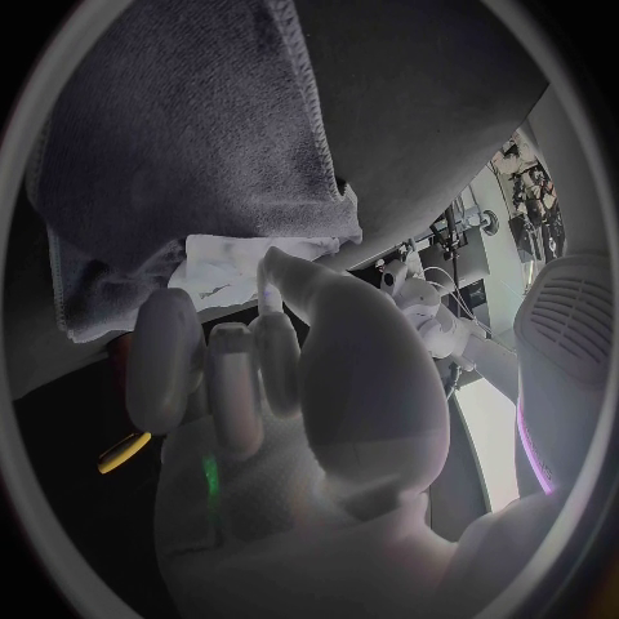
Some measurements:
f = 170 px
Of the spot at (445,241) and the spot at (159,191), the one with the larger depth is the spot at (445,241).
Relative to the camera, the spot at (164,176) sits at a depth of 4.9 cm.
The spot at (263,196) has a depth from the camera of 9.0 cm.
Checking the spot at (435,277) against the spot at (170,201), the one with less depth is the spot at (170,201).
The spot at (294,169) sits 7.9 cm from the camera.
